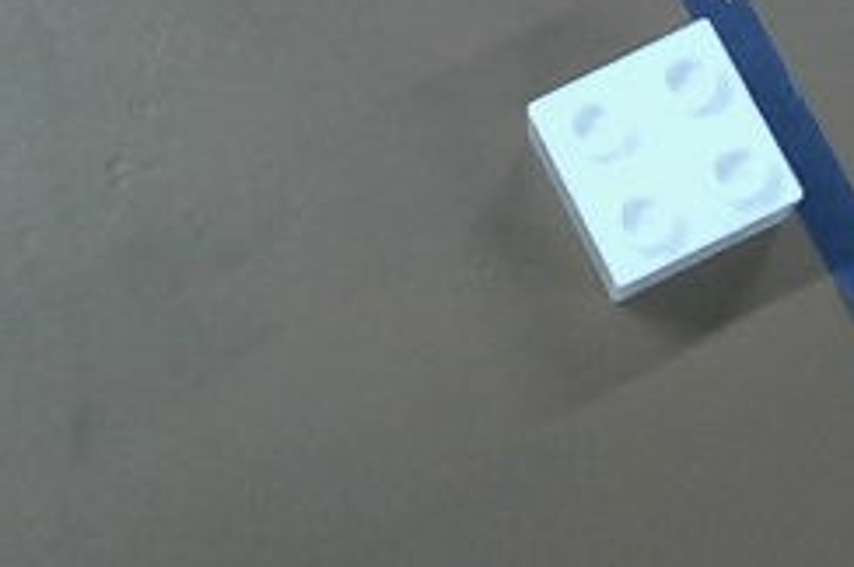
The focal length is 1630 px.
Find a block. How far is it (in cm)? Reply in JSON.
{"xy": [663, 155], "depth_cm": 24.8}
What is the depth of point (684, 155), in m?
0.248
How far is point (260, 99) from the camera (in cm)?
27.4
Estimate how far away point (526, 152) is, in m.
0.270
